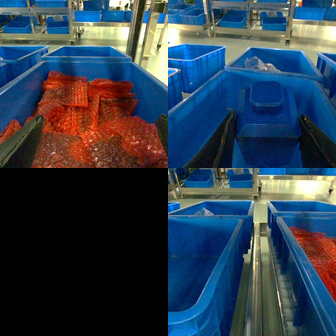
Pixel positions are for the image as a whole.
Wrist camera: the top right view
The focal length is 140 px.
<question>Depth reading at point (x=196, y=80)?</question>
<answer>25 inches</answer>
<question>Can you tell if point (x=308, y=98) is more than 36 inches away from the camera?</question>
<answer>No</answer>
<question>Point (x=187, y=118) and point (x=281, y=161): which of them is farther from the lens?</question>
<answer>Point (x=187, y=118)</answer>
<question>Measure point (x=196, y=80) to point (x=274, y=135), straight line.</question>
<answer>25 inches</answer>
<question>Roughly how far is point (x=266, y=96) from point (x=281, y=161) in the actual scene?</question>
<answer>2 inches</answer>
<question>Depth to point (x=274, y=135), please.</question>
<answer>3 inches</answer>
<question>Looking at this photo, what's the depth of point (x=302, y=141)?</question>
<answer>3 inches</answer>
